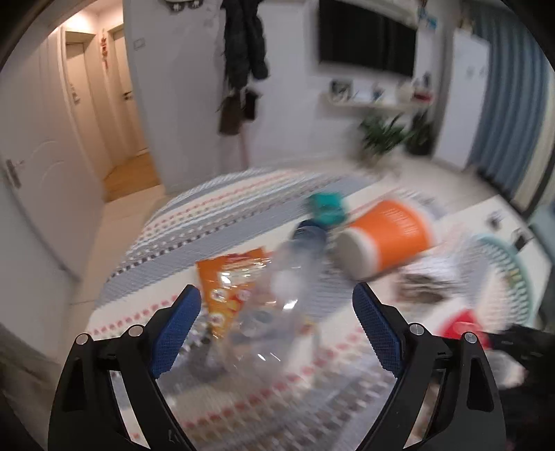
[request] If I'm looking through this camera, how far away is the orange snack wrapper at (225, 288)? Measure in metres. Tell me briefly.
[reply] In this image, the depth of the orange snack wrapper at (225, 288) is roughly 0.194 m.
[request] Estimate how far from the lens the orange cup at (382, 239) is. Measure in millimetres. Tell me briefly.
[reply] The camera sees the orange cup at (382, 239) at a depth of 184 mm.
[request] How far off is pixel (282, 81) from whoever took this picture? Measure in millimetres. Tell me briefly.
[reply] Along the camera's viewing axis, pixel (282, 81) is 1294 mm out.
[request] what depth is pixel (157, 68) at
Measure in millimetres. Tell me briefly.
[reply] Along the camera's viewing axis, pixel (157, 68) is 956 mm out.
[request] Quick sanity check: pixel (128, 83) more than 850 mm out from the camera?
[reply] Yes
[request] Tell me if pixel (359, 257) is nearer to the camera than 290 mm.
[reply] Yes
